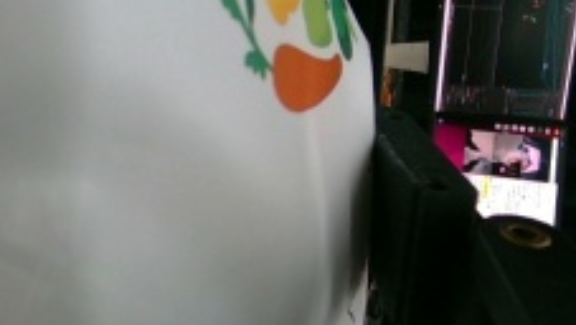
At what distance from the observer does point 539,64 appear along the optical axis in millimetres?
1600

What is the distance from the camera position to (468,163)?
5.495ft

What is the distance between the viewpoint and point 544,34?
1.58 m

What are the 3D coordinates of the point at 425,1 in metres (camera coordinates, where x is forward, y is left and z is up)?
(1.732, -0.423, 0.503)

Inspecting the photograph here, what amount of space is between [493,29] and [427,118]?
30.9 centimetres

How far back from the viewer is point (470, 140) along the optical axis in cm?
166.3

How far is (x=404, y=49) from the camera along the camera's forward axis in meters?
1.45

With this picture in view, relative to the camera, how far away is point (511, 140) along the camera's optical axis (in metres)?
1.64

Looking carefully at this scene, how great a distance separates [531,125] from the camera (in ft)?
5.34

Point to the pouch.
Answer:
[3,123]

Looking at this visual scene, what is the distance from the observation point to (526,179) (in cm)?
165.2

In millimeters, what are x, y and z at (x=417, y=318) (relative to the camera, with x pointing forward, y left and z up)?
(89, -19, -23)
